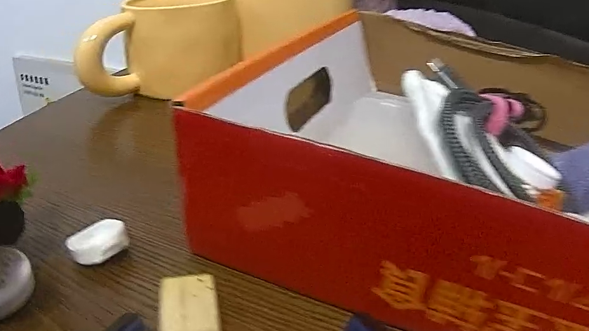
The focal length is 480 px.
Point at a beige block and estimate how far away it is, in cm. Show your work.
Position in the image: (189, 314)
Endpoints: (157, 318), (220, 312)
Apparent span = sqrt((220 - 157)**2 + (318 - 312)**2) = 63 px
Real span ~ 2.3 cm
Depth = focal length * real span / apparent span = 480 * 2.3 / 63 = 17.5 cm
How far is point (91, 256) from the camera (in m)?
0.201
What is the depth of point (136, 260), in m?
0.214
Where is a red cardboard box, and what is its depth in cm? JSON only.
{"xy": [375, 227], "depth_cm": 15.3}
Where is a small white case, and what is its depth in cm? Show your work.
Position in the image: (97, 241)
Endpoints: (70, 258), (127, 227)
Apparent span = sqrt((127 - 70)**2 + (258 - 227)**2) = 65 px
Real span ~ 3.0 cm
Depth = focal length * real span / apparent span = 480 * 3.0 / 65 = 22.2 cm
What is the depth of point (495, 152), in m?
0.184
